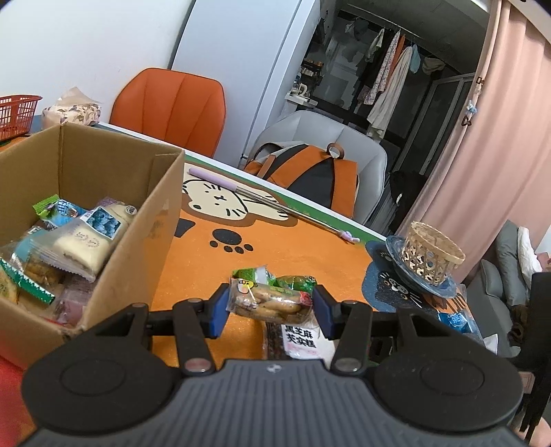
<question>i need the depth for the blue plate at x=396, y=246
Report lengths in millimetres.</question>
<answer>420</answer>
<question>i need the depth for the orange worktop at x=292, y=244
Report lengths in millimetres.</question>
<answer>355</answer>
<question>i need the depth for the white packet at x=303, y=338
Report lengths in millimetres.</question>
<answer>186</answer>
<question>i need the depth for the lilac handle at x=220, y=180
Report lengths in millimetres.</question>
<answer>429</answer>
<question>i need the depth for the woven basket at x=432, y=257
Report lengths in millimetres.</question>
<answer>336</answer>
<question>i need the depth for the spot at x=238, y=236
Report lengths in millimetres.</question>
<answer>328</answer>
